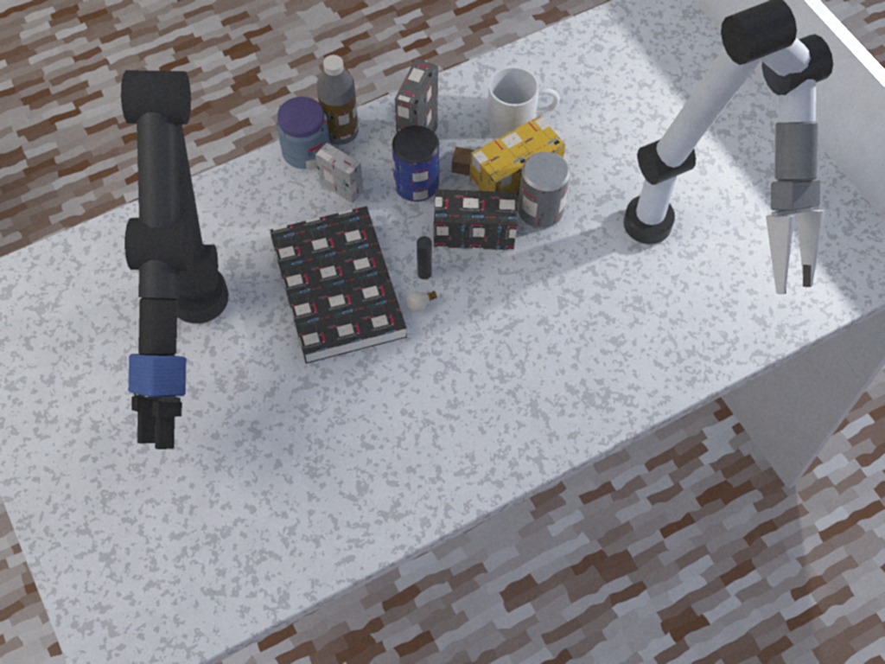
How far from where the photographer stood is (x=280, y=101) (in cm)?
313.7

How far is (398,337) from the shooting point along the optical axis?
178.8 cm

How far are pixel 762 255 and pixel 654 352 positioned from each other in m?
0.253

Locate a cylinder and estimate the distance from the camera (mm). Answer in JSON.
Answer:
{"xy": [424, 258], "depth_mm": 1784}

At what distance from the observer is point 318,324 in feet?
5.801

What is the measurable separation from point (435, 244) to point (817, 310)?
598 mm

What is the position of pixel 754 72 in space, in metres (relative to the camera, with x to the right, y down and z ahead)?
(0.538, -0.449, 2.044)

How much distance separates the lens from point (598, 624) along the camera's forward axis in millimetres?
2480

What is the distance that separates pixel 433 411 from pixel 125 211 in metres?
0.606

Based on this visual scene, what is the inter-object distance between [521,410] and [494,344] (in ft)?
0.377

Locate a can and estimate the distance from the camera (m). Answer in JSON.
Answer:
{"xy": [416, 162], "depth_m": 1.815}

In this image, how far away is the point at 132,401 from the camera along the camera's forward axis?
1.581 metres

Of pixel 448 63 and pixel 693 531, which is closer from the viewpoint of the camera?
pixel 693 531

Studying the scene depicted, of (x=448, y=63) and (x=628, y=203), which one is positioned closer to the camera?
(x=628, y=203)

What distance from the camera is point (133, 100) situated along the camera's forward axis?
1.499 metres

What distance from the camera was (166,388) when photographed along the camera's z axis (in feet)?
4.959

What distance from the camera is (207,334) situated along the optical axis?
5.878ft

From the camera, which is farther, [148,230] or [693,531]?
[693,531]

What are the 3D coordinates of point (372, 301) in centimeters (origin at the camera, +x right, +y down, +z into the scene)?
(-10.5, -4.6, 178.8)
